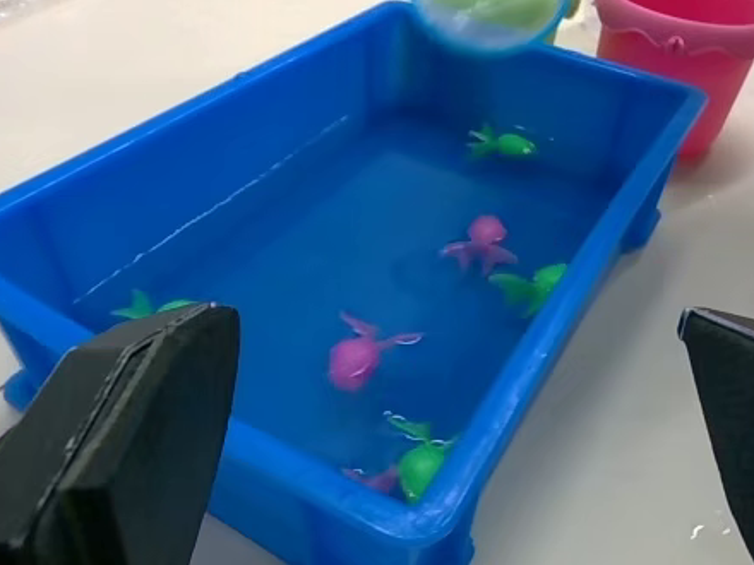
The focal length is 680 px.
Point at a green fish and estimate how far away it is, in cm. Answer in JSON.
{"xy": [509, 146], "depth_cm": 40.5}
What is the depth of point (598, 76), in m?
0.364
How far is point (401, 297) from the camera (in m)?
0.315
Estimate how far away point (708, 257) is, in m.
0.384
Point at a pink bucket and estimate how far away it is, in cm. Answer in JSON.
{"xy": [681, 24], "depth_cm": 38.7}
